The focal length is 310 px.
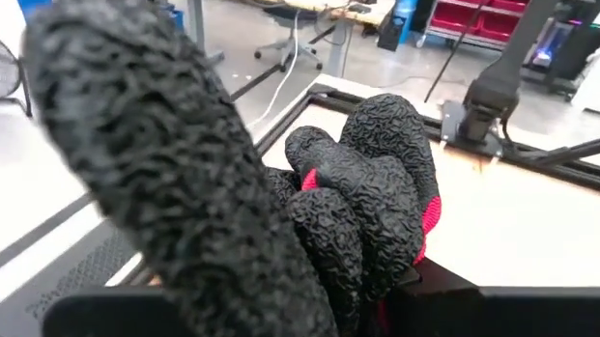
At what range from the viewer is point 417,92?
2997 millimetres

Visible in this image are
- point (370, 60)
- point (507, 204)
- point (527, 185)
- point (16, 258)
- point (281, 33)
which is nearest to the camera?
point (507, 204)

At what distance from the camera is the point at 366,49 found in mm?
3739

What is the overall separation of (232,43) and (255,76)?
81.6 centimetres

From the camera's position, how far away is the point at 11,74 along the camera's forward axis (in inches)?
76.88

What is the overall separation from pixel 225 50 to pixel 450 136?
9.822 feet

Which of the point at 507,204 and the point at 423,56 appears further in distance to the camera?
the point at 423,56

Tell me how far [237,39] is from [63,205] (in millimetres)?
2596

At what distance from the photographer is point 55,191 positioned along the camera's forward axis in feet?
5.04

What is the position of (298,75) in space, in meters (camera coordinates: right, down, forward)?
(-0.018, -0.864, 2.924)

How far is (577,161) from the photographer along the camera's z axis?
646 mm

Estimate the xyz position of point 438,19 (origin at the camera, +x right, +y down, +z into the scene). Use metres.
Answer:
(1.700, -1.832, 3.821)

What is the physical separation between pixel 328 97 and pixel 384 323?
0.72 m

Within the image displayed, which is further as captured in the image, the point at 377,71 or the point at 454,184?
the point at 377,71

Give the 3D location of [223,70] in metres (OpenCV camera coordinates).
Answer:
(-0.695, -0.888, 2.855)

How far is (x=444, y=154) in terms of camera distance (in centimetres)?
64.4

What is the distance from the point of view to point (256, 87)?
2.67m

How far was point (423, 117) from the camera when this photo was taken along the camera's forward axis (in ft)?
2.38

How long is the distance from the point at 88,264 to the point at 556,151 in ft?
2.96

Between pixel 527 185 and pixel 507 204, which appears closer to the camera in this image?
pixel 507 204

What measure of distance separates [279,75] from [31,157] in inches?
75.48

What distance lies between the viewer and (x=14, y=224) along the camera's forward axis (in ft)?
4.48

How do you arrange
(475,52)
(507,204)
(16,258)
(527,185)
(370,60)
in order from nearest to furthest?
(507,204) < (527,185) < (16,258) < (370,60) < (475,52)
